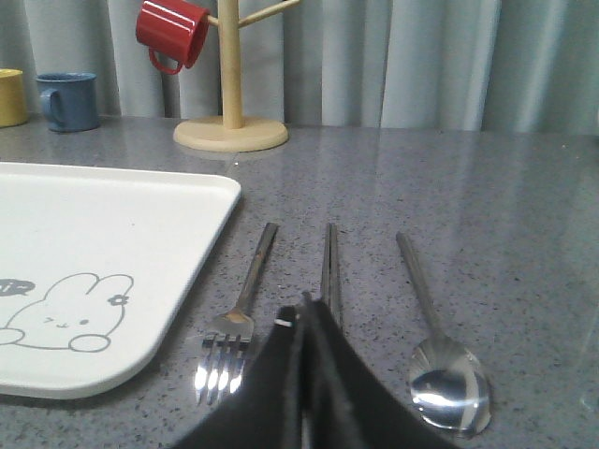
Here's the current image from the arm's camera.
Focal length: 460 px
The camera sees the spot at pixel (216,398) at a depth of 212 millimeters.
The distance between the lens and the spot at pixel (270,265) is 319 millimeters.
From the lens, the bench at (487,215) is about 405 millimeters away.
Given the bare tray at (103,253) and the spot at pixel (286,72), the farther one from the lens is the spot at pixel (286,72).
